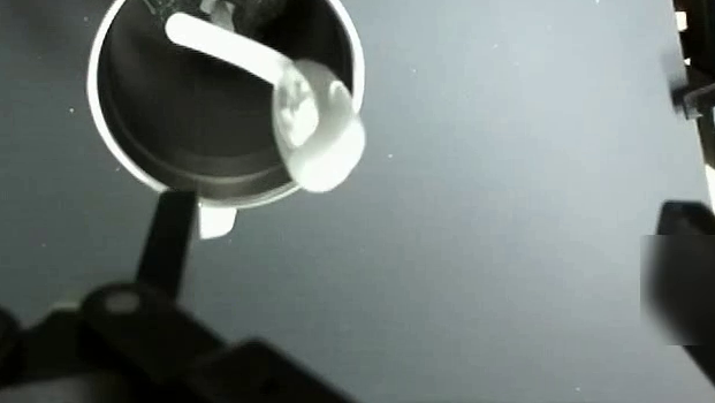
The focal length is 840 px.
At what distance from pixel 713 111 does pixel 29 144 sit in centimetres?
40.5

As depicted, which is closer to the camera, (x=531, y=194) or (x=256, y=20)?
(x=256, y=20)

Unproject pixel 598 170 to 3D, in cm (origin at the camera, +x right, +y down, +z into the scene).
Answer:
(15.3, -2.1, 56.1)

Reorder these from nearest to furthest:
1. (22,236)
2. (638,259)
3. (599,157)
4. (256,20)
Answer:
(256,20)
(22,236)
(599,157)
(638,259)

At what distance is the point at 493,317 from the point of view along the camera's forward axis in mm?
601

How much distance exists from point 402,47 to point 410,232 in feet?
0.412

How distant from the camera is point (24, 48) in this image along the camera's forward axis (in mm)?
462

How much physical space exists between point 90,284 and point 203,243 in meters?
0.079

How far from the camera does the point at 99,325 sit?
0.109 metres

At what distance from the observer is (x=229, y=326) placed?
57.0cm

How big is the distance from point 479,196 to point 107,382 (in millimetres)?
460

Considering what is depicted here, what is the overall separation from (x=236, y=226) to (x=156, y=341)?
434 millimetres

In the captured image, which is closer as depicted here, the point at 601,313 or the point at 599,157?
the point at 599,157

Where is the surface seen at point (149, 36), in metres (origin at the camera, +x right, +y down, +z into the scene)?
(-0.115, -0.092, 0.454)

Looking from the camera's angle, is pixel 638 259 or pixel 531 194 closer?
pixel 531 194

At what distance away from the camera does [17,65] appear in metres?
0.465

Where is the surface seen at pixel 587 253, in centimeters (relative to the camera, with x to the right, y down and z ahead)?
(15.2, 3.4, 58.9)

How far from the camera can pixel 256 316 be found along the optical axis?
57.0 cm

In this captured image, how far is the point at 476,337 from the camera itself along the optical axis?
60.7cm

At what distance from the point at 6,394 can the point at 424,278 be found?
485 mm

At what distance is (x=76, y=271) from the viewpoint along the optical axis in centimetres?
53.2

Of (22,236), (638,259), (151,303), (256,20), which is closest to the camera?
(151,303)

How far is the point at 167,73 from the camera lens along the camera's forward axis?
43.4 cm
